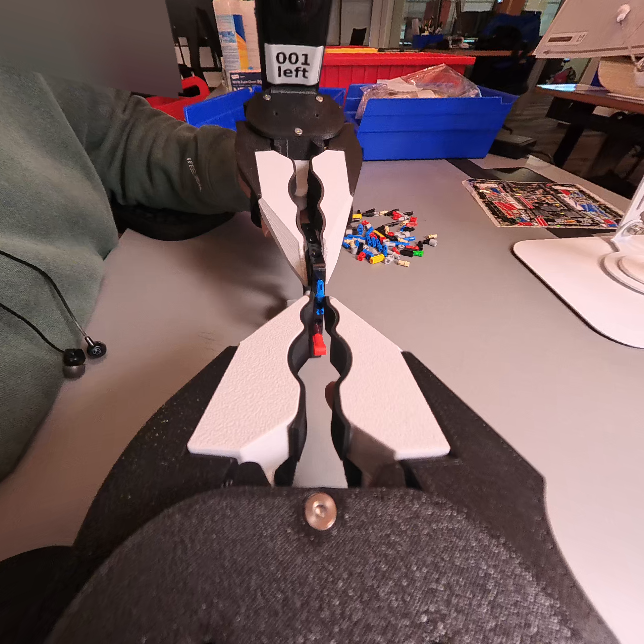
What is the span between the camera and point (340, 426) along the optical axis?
0.239 feet

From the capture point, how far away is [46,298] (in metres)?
0.200

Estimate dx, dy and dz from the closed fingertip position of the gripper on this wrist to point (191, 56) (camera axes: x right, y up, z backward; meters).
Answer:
(-1.608, 3.248, -3.163)

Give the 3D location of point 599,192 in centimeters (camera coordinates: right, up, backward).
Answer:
(46.1, 21.5, -44.8)

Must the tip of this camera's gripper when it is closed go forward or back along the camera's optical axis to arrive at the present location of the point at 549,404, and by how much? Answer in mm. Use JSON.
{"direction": "forward", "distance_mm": 37}

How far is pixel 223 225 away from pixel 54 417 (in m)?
0.273

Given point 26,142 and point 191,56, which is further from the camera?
point 191,56

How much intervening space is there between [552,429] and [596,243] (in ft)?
0.957

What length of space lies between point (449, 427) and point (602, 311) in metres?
0.291

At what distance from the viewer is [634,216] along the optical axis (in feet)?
1.017

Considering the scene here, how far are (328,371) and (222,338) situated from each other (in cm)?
9.5

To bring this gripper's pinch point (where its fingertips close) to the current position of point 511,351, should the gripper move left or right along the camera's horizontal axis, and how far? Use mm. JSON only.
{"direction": "right", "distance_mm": 155}

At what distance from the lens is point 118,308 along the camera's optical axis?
0.842ft

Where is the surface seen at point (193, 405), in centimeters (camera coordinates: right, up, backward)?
(-3.5, -2.3, -7.4)

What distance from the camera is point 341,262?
1.017ft

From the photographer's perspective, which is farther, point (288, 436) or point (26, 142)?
point (26, 142)

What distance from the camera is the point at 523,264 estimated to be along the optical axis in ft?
1.005

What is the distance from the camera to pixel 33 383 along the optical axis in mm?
177

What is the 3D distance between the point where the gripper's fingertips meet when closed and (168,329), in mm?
161

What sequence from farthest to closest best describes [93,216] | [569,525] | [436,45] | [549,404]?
1. [436,45]
2. [93,216]
3. [549,404]
4. [569,525]

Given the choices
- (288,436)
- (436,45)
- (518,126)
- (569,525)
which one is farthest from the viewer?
(518,126)

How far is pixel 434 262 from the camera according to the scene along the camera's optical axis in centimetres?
30.9

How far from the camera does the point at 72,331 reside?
0.714 ft

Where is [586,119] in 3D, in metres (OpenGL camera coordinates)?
(1.507, 1.155, -1.542)

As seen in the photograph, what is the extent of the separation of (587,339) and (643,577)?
164 millimetres

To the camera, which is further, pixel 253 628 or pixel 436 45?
pixel 436 45

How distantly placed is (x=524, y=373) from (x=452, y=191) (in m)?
0.362
